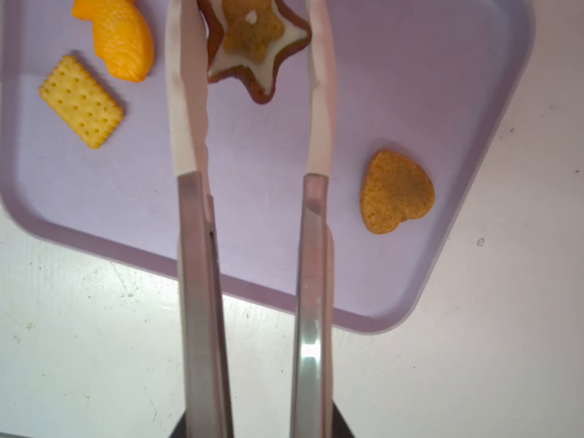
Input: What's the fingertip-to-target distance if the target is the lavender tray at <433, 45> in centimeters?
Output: 22 cm
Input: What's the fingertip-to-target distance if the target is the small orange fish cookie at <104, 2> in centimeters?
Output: 22 cm
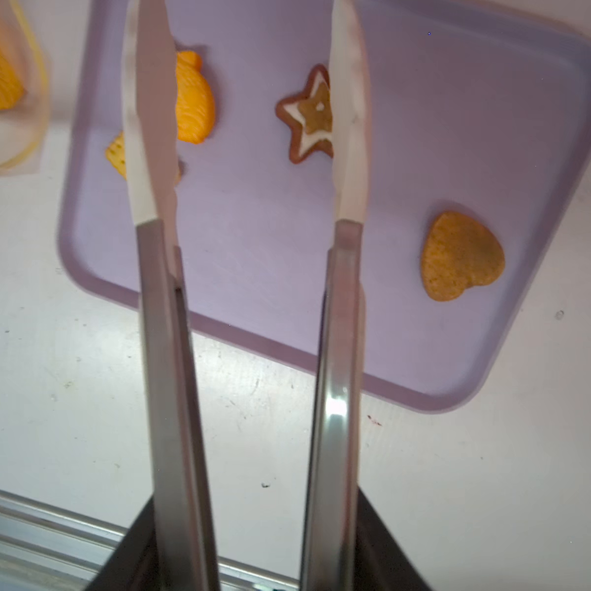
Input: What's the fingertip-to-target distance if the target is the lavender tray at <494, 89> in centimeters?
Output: 25 cm
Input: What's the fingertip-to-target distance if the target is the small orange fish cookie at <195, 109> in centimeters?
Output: 20 cm
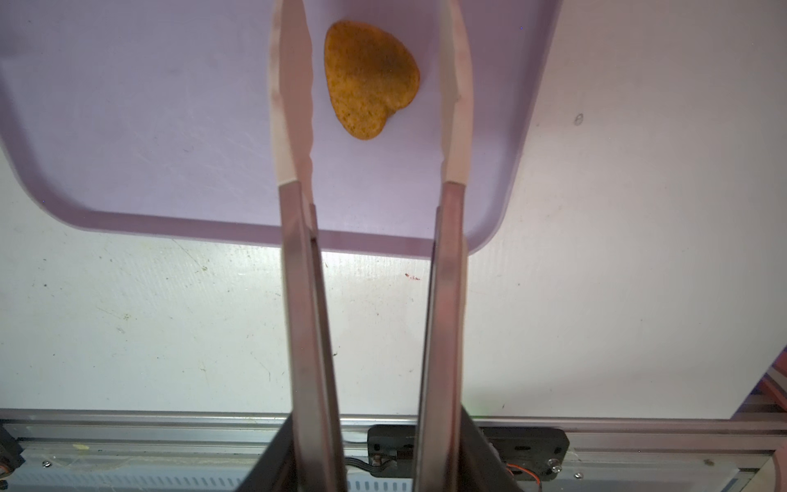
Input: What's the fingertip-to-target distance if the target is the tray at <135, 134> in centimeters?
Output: 21 cm
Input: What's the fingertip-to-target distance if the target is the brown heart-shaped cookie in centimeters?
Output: 14 cm
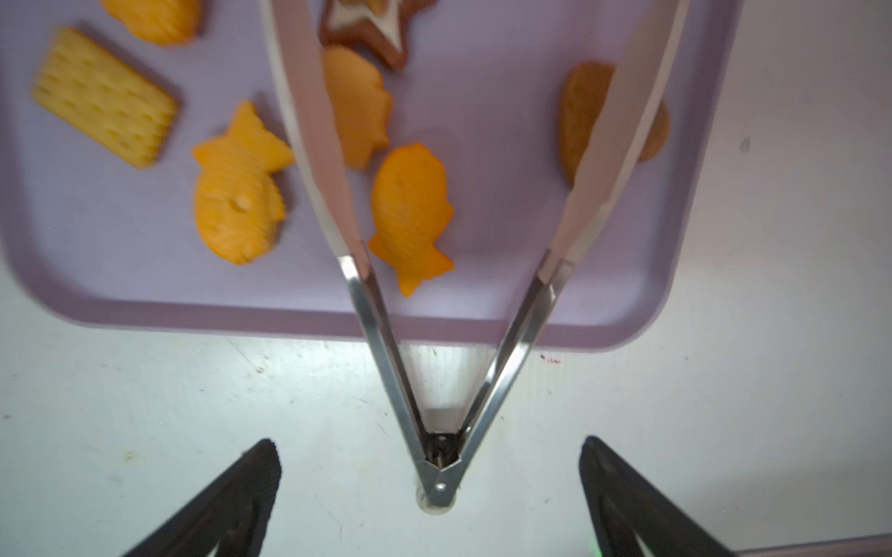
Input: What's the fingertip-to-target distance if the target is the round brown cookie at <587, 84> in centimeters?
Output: 15 cm
